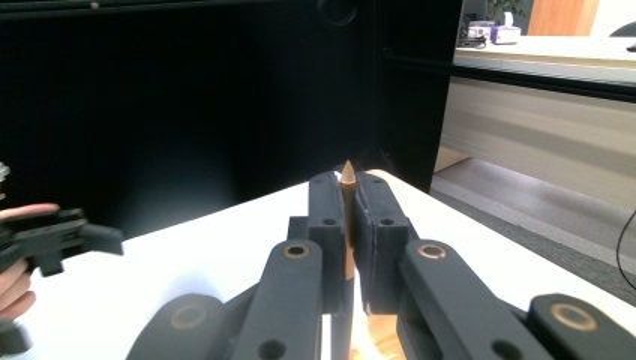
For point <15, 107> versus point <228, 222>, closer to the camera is point <228, 222>.
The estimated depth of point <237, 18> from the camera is 117 centimetres.
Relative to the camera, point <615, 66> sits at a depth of 101 centimetres.
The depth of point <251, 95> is 129 centimetres.
